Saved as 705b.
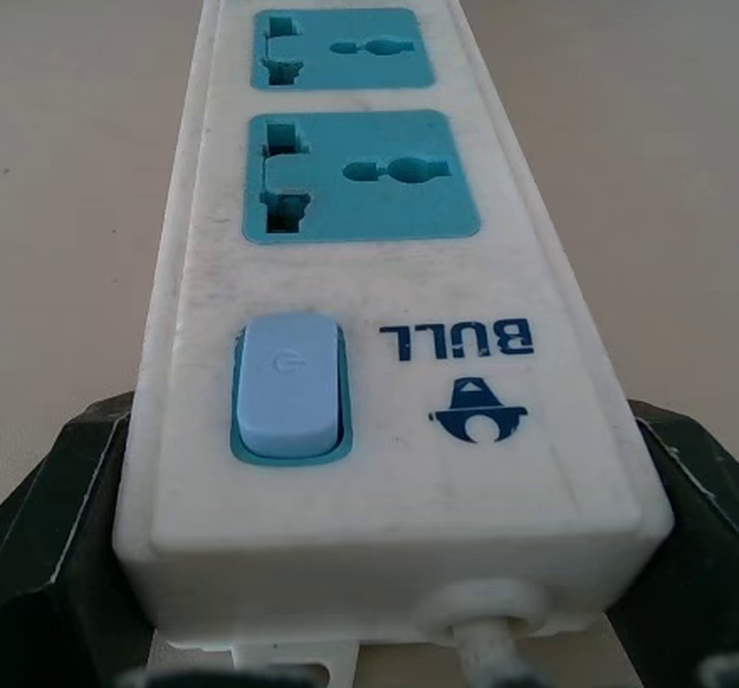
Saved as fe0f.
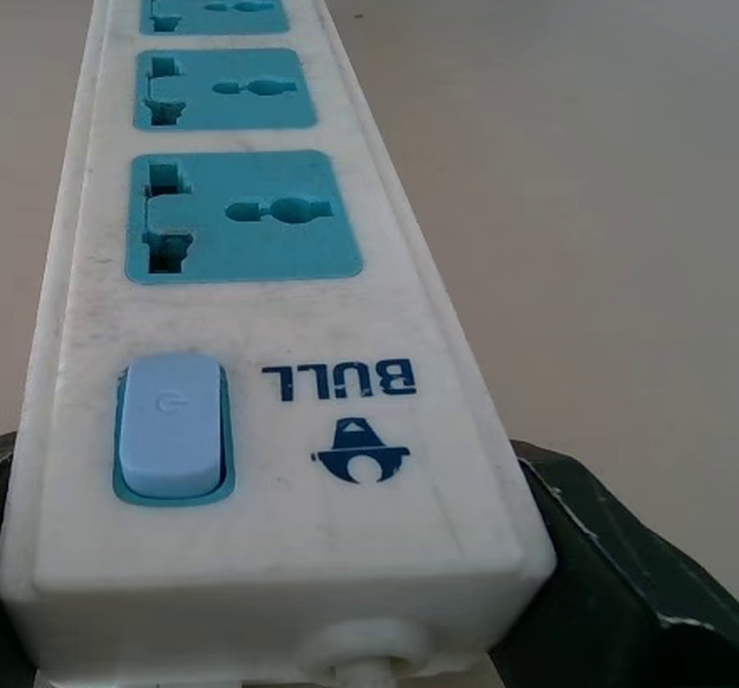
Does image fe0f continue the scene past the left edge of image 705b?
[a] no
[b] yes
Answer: [a]
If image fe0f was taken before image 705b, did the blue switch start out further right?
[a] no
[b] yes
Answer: [a]
